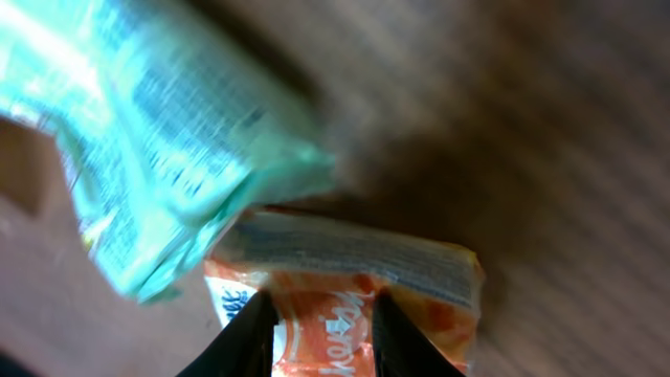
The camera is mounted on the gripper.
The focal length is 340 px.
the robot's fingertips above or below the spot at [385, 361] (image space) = Above.
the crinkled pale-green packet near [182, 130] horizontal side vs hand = Left.
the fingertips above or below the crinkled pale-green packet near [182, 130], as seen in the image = Below.
